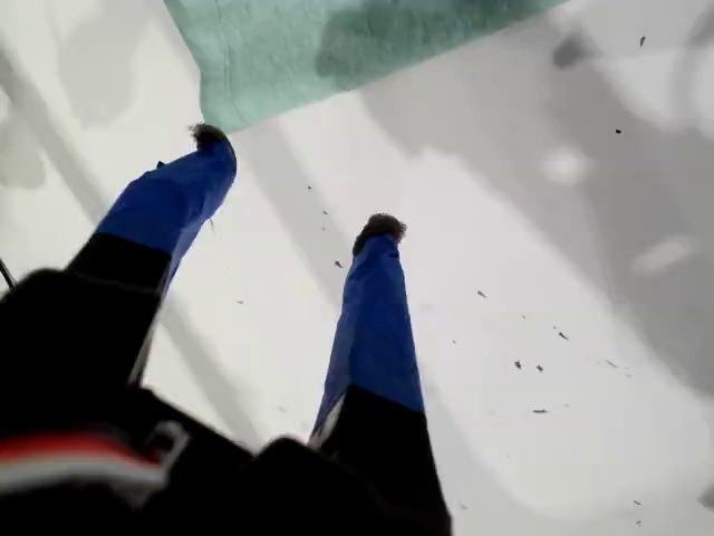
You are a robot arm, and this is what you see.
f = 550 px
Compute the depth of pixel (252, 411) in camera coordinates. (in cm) 36.7 cm from the camera.
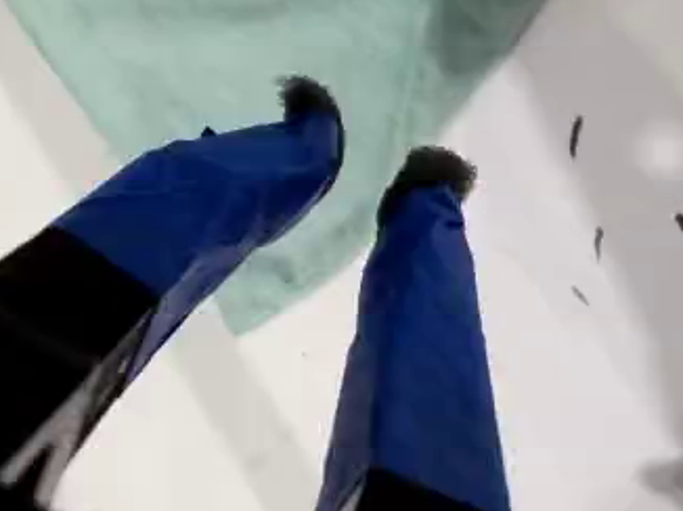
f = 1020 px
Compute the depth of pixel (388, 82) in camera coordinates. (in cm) 28.6 cm from the camera.
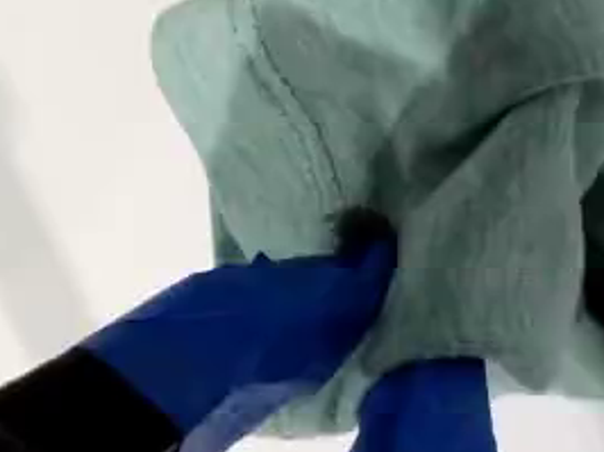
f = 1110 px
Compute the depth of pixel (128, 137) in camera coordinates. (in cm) 25.9 cm from the camera.
